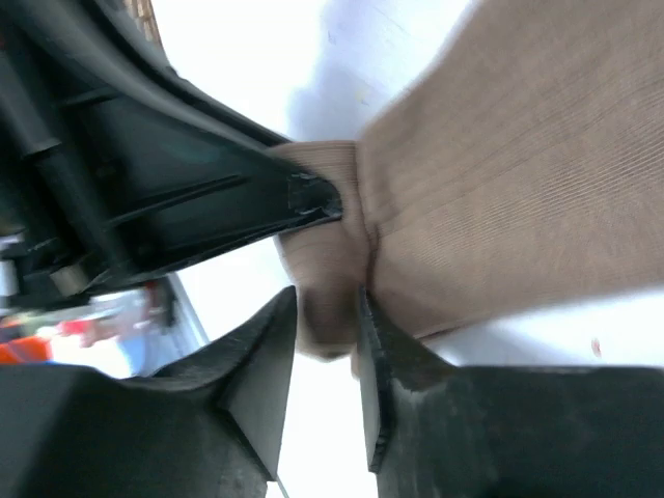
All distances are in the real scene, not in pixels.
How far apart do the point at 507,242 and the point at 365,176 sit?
0.066 m

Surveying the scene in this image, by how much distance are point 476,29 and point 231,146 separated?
0.285 feet

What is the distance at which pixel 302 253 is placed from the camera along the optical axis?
0.161 meters

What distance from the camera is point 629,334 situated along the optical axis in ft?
0.337

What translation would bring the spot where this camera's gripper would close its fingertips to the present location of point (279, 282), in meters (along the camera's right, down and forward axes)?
(-0.032, 0.003, 0.099)

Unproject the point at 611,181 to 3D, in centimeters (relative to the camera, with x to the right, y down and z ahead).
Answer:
(6.8, -1.7, 10.1)

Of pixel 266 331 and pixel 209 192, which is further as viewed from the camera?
pixel 209 192

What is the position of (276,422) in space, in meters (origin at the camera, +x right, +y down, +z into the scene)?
(-0.016, 0.045, 0.105)

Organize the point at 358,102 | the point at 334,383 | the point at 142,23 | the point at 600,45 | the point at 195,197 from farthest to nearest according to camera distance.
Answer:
the point at 142,23 → the point at 334,383 → the point at 358,102 → the point at 195,197 → the point at 600,45

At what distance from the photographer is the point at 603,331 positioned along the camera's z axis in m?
0.107

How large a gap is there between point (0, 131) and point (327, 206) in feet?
0.346

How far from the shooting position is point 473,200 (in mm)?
133

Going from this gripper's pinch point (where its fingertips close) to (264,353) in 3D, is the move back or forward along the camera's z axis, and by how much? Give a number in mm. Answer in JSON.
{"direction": "back", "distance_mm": 58}

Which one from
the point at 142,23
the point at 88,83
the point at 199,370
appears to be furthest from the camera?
the point at 142,23

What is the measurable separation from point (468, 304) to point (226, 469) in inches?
3.86

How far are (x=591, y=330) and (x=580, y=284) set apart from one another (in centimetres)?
1.3

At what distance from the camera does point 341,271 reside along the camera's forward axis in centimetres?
16.0

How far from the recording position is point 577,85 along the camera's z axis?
0.104m

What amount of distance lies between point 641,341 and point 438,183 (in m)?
0.075

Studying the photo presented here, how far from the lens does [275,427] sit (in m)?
0.103

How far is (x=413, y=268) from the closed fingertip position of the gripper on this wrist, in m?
0.036

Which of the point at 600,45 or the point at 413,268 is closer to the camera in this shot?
the point at 600,45

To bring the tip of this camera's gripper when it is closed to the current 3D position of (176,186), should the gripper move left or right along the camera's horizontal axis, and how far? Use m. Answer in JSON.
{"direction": "left", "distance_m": 0.052}

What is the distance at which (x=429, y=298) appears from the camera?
0.505ft

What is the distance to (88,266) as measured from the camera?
0.453 ft

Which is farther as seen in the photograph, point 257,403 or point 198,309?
point 198,309

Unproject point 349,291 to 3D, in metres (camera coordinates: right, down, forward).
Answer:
(0.003, 0.017, 0.161)
